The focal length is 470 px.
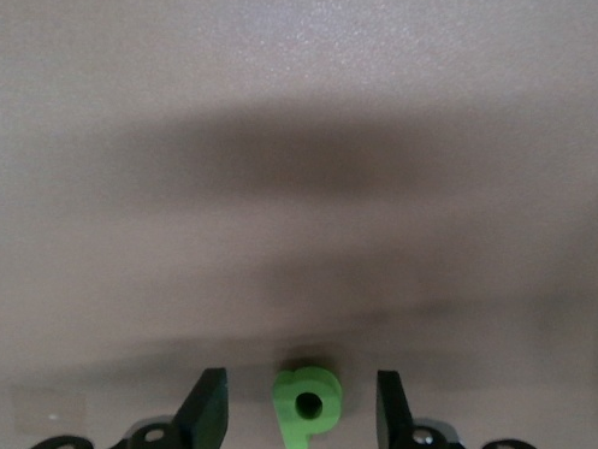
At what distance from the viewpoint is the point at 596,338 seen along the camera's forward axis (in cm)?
15.8

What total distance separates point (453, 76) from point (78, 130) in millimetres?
123

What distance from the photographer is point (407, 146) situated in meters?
0.149

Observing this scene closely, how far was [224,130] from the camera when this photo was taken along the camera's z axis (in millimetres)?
154

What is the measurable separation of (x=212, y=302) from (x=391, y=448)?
83 millimetres

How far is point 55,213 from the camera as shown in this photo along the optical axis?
0.553ft

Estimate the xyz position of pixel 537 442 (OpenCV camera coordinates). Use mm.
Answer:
(92, 84, 171)

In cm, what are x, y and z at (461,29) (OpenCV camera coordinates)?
(4.9, -5.9, 13.8)

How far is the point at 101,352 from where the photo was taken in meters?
0.182

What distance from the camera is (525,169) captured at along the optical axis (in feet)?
0.480

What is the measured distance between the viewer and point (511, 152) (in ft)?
0.477

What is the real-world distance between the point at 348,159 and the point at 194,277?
6.9 centimetres

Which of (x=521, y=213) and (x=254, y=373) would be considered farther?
(x=254, y=373)

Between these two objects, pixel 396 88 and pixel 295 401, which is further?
pixel 295 401

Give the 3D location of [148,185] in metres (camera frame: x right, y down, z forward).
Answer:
(-0.051, -0.013, 0.162)

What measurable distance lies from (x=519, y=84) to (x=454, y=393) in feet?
0.367

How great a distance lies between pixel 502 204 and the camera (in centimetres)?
15.0

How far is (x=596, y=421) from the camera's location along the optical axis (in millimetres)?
166

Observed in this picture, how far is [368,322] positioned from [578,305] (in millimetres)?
74

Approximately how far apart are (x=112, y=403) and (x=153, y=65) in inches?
5.08
